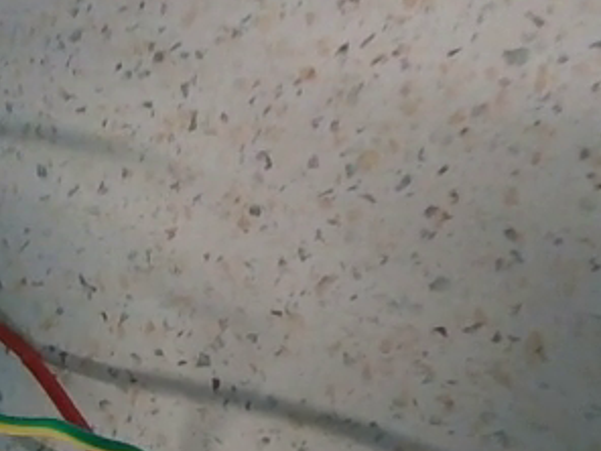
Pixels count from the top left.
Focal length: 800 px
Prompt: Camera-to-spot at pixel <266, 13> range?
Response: 17 centimetres

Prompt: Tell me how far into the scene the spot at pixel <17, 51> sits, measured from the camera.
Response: 21 centimetres

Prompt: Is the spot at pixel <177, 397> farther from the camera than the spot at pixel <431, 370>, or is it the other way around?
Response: The spot at pixel <177, 397>

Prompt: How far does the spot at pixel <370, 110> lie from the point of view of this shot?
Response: 15 centimetres

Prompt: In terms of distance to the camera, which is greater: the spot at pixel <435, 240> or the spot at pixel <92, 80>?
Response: The spot at pixel <92, 80>

